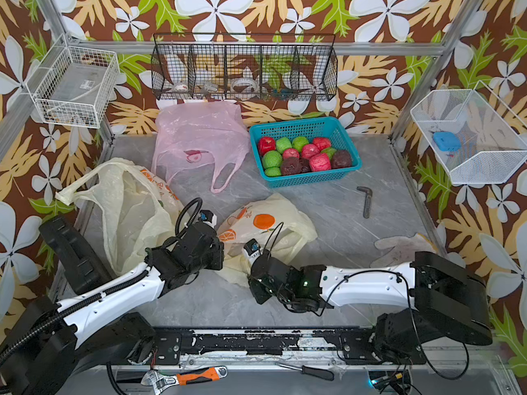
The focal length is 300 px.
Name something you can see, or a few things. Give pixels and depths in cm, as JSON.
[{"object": "pink plastic bag", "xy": [221, 129], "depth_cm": 109.6}, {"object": "green bumpy fruit toy", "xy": [283, 144], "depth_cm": 111.9}, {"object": "pink red fruit toy", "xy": [290, 152], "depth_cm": 108.9}, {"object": "dark purple fruit toy", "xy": [292, 165], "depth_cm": 99.3}, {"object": "green apple toy", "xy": [299, 142], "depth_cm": 113.3}, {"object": "red apple", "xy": [265, 143], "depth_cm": 111.2}]
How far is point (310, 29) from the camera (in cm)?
91.6
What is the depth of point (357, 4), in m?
0.860
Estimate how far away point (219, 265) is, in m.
0.743
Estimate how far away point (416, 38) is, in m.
0.946
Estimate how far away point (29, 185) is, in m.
0.802
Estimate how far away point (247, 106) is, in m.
1.155
